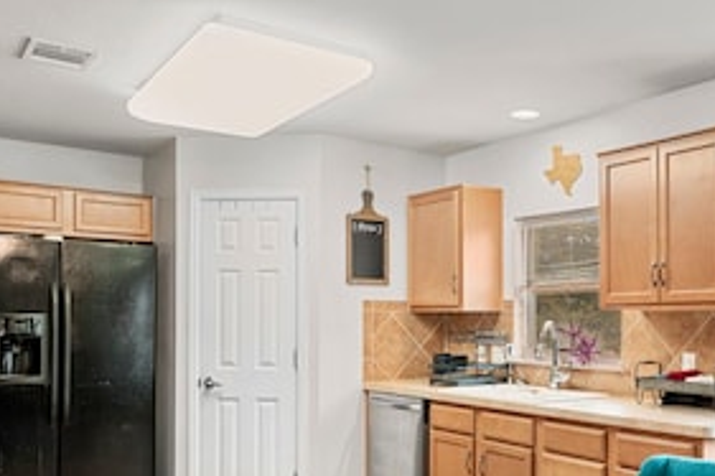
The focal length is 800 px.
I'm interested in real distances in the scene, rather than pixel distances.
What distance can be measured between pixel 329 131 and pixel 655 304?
2.38 meters

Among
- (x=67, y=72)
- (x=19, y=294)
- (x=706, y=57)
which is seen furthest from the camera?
(x=19, y=294)

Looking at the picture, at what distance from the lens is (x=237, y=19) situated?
3213mm

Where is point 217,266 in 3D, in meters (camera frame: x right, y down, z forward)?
(-0.81, 0.19, 5.11)

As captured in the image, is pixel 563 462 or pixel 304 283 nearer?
pixel 563 462

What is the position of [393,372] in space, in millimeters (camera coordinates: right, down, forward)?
(244, 882, 5192)

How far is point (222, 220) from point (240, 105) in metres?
1.53

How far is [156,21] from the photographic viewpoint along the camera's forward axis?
3.32 metres

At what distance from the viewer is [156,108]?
151 inches

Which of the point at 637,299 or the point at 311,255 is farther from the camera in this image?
the point at 311,255

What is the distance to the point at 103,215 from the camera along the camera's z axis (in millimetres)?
5453

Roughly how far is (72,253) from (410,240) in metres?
1.97

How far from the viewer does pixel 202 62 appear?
3368mm

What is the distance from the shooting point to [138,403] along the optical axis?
16.8 ft

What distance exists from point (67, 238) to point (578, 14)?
11.6 feet

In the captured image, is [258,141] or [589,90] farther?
[258,141]

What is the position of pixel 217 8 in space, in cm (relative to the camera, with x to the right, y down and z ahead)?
(-47, -82, 316)

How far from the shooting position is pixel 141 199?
557cm

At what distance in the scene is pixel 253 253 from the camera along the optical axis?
5.10 metres

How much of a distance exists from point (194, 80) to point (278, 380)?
2.11m

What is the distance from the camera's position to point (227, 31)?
314 centimetres

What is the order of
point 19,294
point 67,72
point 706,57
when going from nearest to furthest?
point 706,57 → point 67,72 → point 19,294

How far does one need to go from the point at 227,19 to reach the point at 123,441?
2.88 meters
